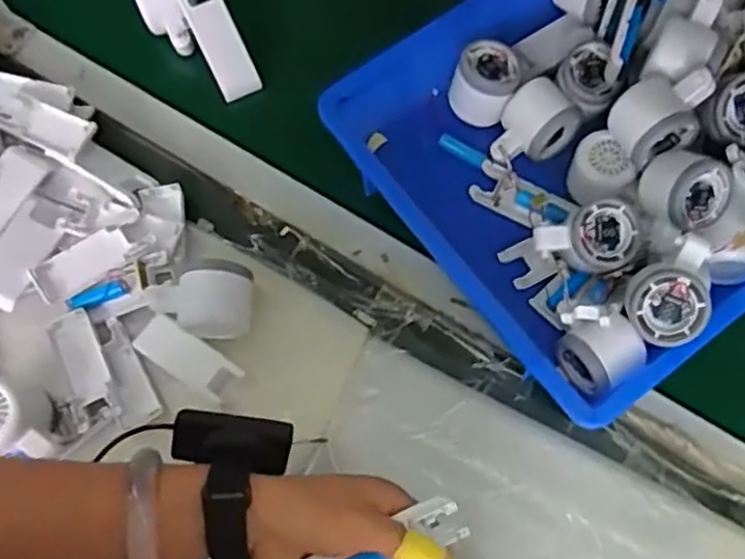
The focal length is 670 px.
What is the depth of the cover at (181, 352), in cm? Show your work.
Edge pixels: (142, 327), (228, 390)
Physical span ≈ 9.1 cm
Span in pixels = sqrt((228 - 142)^2 + (390 - 327)^2) = 107 px
Distance = focal length * physical span / span in pixels = 670 * 9.1 / 107 = 57.0 cm
